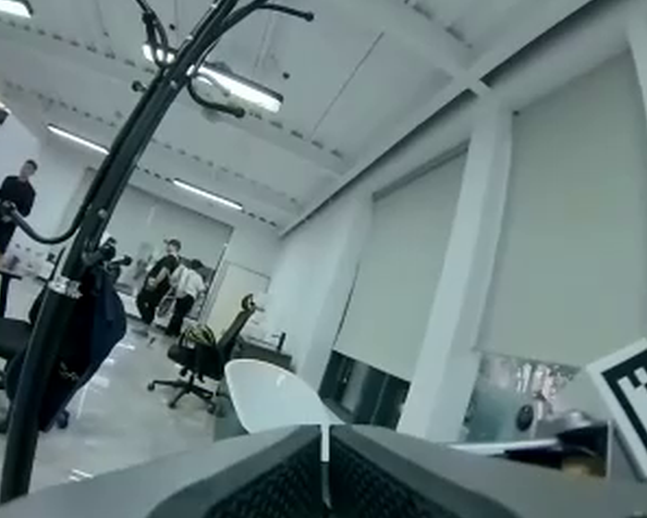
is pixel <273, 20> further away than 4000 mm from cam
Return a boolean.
false
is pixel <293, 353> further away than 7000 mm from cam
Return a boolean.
false
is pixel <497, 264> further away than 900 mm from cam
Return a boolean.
true
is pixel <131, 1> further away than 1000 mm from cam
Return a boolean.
true
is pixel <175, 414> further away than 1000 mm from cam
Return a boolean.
true
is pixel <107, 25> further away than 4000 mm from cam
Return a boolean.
false
